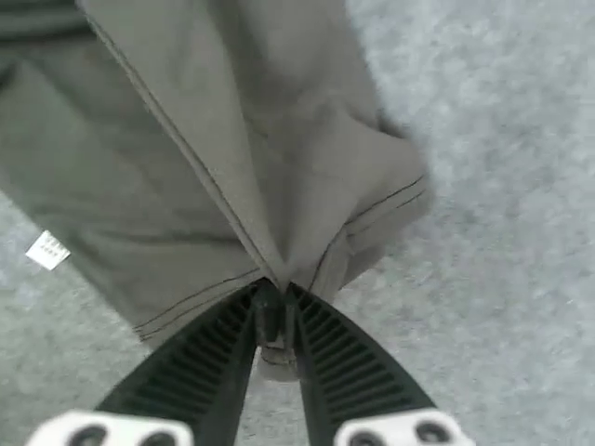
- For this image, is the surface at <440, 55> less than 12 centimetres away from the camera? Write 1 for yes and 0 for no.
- 0
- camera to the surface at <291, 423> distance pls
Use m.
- Approximately 0.276 metres.
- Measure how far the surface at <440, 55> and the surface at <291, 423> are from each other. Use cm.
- Approximately 23.8 centimetres.
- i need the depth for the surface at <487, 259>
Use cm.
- Approximately 25.8 centimetres.
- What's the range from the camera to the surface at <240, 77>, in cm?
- Approximately 19.2 centimetres.
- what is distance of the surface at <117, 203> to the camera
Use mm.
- Approximately 198 millimetres.
